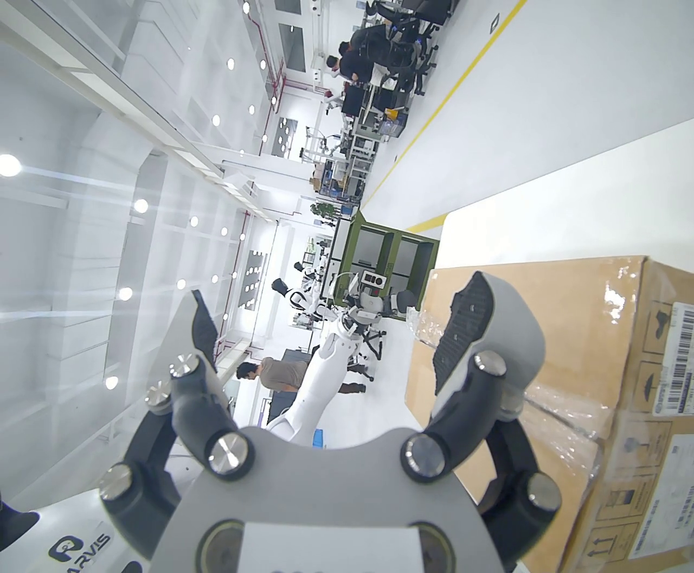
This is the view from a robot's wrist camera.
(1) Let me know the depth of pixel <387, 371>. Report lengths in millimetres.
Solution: roughly 2718 millimetres
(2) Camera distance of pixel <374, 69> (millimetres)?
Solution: roughly 3761 millimetres
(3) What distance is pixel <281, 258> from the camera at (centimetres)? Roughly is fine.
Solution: roughly 669 centimetres
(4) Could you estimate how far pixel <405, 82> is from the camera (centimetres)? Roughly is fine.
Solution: roughly 381 centimetres
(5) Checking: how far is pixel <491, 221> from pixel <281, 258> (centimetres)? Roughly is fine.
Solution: roughly 639 centimetres
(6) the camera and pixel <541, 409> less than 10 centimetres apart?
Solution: no
